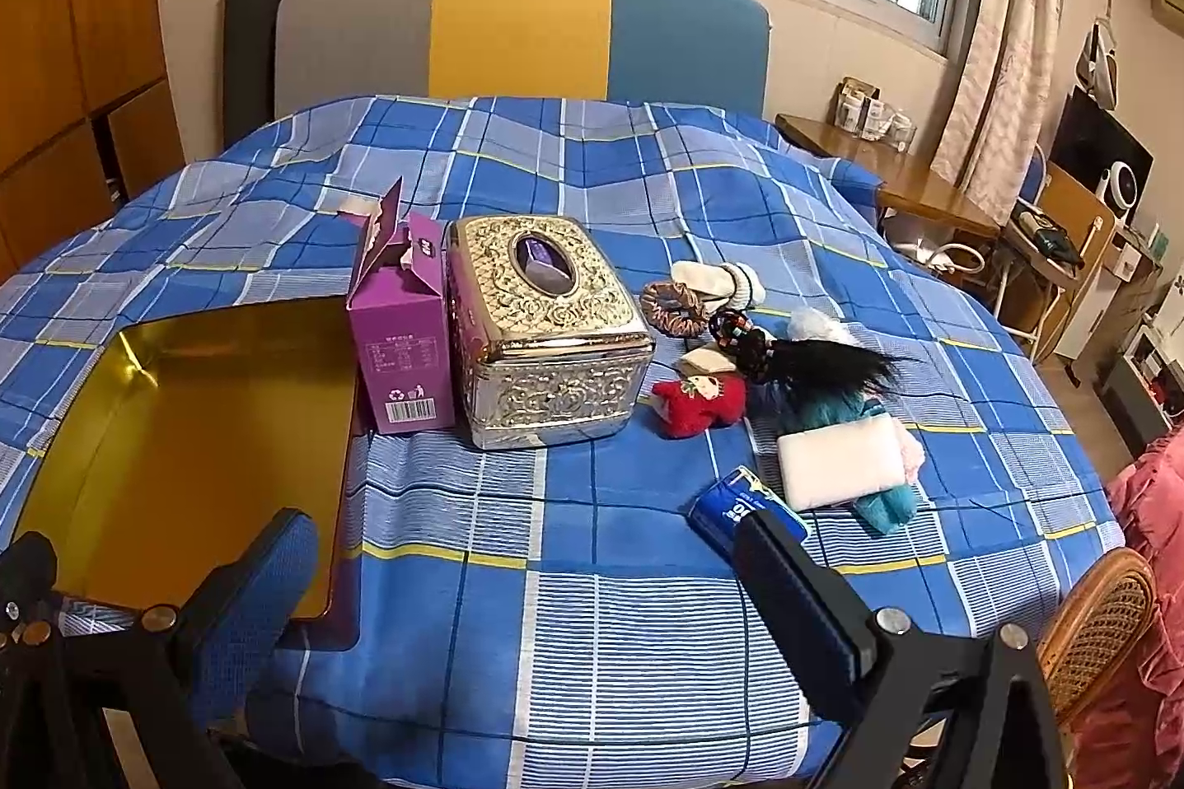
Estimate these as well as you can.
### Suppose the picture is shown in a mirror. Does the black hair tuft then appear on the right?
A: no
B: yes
A: no

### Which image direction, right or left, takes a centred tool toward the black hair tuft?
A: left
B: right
B: right

